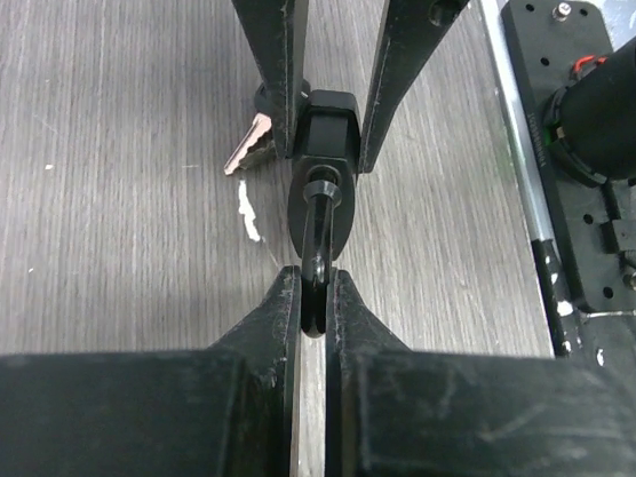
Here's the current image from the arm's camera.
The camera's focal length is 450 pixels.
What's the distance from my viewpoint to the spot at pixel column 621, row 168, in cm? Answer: ~22.9 cm
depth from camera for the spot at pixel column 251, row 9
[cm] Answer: ~12.3 cm
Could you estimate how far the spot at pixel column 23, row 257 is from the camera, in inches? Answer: ~7.5 in
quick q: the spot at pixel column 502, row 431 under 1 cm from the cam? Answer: No
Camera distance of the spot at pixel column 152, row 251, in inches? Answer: ~8.0 in
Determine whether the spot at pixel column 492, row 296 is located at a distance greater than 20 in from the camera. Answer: No
